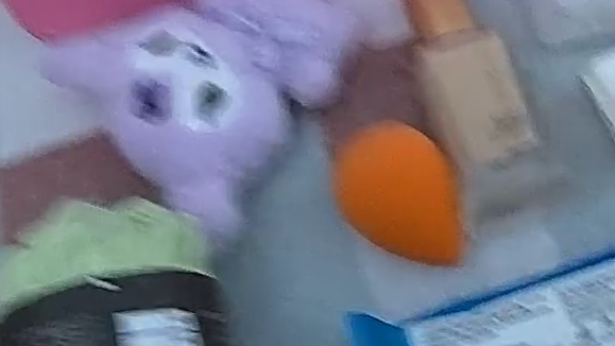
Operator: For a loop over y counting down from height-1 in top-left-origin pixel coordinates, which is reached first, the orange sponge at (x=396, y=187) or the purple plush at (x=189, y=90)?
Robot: The orange sponge
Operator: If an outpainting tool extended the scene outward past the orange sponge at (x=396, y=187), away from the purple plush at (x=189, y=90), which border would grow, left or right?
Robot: Right
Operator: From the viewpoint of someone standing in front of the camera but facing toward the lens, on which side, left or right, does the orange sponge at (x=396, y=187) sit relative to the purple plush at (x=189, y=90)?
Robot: Left
